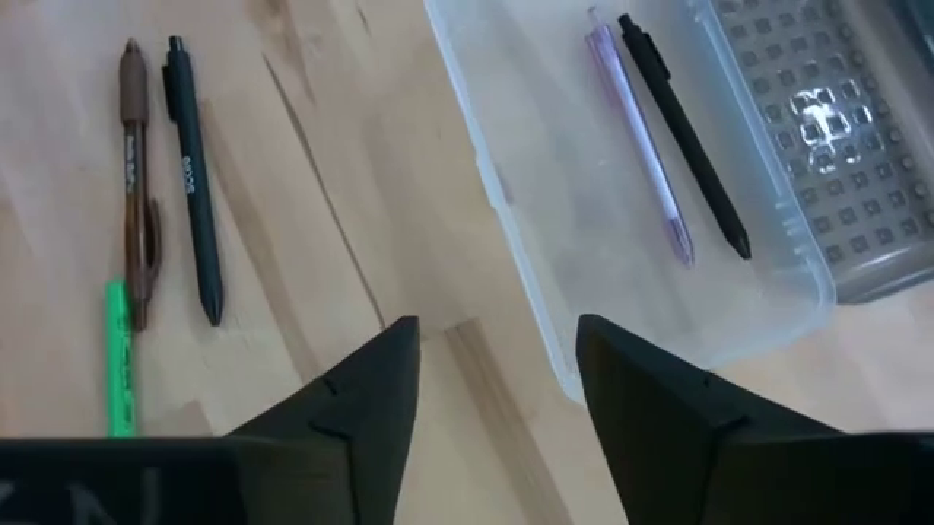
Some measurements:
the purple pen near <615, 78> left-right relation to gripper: right
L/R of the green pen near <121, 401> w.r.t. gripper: left
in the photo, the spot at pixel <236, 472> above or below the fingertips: below
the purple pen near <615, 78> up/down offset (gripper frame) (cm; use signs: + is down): -5.8
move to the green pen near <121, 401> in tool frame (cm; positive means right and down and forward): [-15.9, 7.3, 7.2]
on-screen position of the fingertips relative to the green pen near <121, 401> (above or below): above
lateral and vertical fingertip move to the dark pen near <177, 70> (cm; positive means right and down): [-15.2, -6.2]
